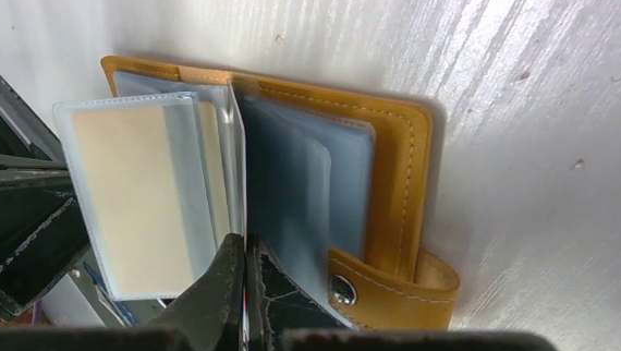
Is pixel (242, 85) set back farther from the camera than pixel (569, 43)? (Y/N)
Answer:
Y
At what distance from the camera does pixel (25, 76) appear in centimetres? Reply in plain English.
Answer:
The distance between the camera and pixel (25, 76) comes out to 31.5 cm.
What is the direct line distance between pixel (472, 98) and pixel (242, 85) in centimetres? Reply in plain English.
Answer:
Taking depth into account, pixel (472, 98) and pixel (242, 85) are 7.6 cm apart.
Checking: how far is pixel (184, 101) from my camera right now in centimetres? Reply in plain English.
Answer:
The camera is separated from pixel (184, 101) by 15.6 cm.
